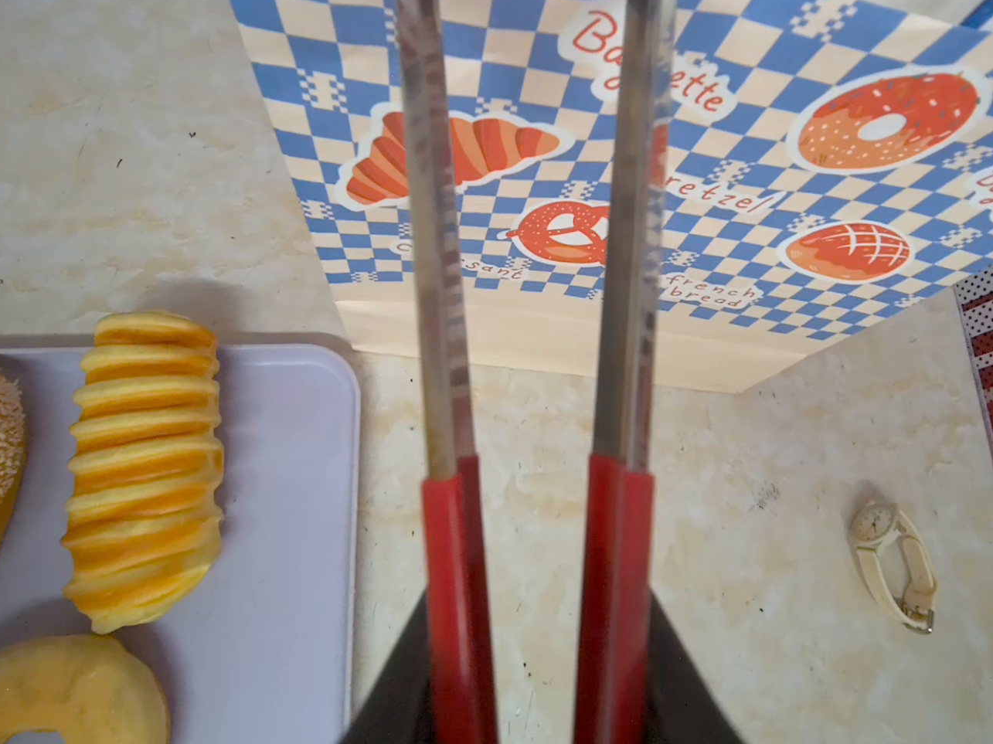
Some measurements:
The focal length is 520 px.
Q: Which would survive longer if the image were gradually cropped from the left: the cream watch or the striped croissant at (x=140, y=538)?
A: The cream watch
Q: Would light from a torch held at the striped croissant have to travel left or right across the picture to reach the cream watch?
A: Right
